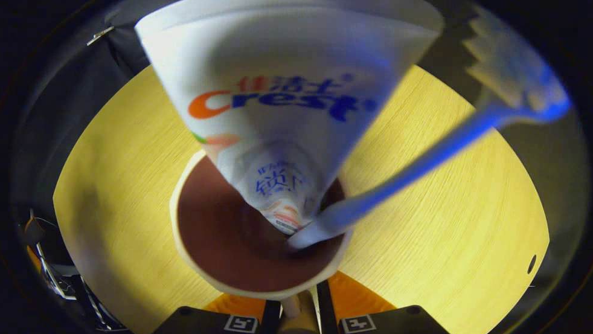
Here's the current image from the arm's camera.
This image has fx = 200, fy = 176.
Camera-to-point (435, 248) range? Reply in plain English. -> In camera coordinates, point (435, 248) has a depth of 5.8 inches.
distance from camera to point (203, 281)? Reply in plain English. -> The depth of point (203, 281) is 5.8 inches.
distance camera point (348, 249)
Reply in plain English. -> The scene depth at point (348, 249) is 6.1 inches.
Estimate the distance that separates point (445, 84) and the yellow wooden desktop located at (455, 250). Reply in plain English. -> Between point (445, 84) and the yellow wooden desktop located at (455, 250), the distance is 11.6 inches.
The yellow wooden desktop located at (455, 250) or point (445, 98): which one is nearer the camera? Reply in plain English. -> Of the yellow wooden desktop located at (455, 250) and point (445, 98), the shallower in depth is the yellow wooden desktop located at (455, 250).
